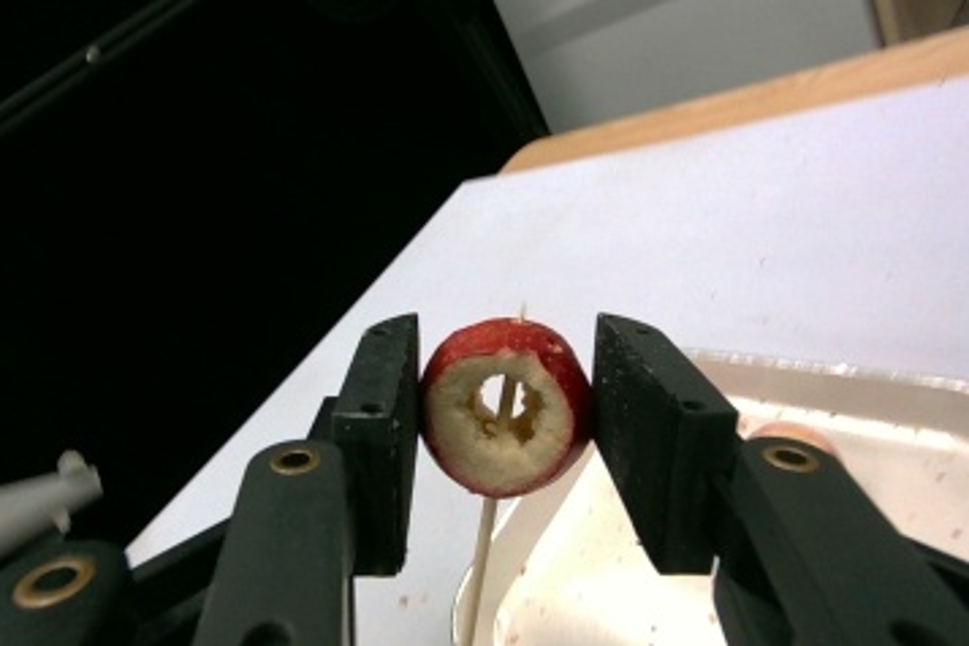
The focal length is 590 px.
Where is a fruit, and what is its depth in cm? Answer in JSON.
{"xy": [503, 449], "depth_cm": 8.5}
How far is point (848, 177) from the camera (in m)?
0.293
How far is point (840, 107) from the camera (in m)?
0.340
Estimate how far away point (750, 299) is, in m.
0.273
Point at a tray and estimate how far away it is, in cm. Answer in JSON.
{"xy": [932, 438], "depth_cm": 18.3}
